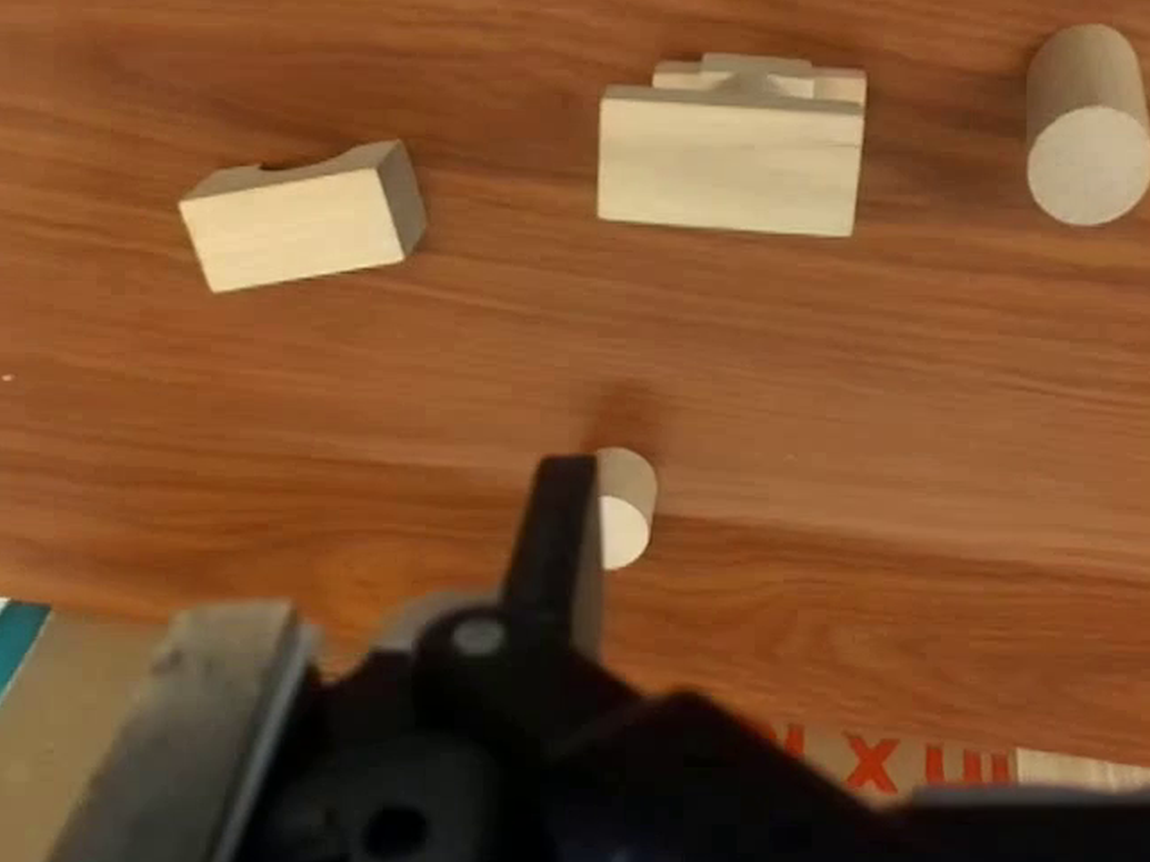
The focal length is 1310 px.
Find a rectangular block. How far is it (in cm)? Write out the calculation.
Pixel: (315, 220)
Edges: (192, 238), (419, 196)
Span in the image = √((419 - 192)² + (238 - 196)²) = 231 px
Physical span ≈ 6.7 cm
Depth = focal length · physical span / span in the image = 1310 · 6.7 / 231 = 38.0 cm
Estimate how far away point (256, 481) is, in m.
0.47
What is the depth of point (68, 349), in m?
0.45
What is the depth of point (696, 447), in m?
0.45
